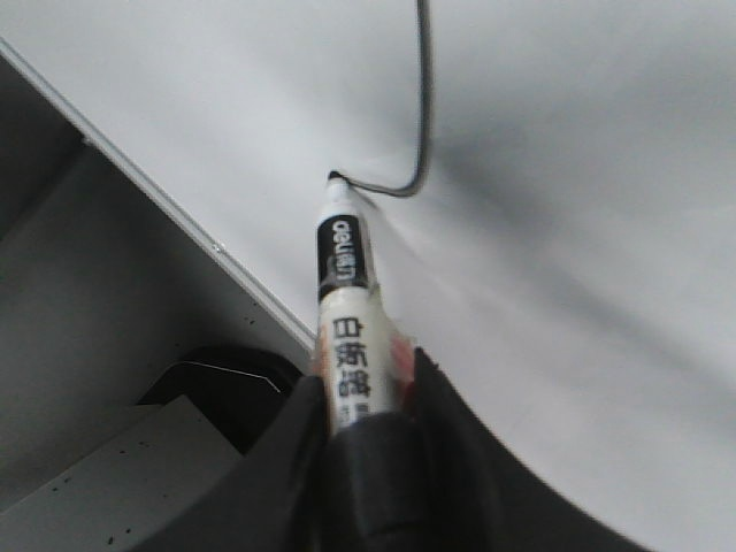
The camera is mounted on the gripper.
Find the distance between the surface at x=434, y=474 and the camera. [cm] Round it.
8cm.

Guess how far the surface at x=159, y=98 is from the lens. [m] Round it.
0.24m.

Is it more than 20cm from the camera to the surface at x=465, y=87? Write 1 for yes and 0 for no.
0

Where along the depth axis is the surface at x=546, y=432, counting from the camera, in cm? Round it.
18cm.

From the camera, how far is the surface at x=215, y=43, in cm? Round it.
19cm.

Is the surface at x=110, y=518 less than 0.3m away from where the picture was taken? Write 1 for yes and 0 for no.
0

